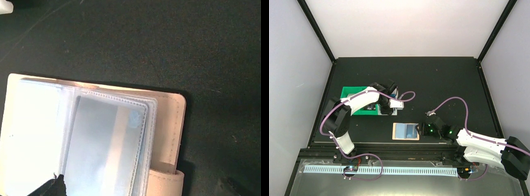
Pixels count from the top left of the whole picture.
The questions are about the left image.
Compared with the fingertips, the tan card holder near x=35, y=136 sits off to the side by 0.079 metres left.
The tan card holder near x=35, y=136 is at a depth of 0.187 metres.
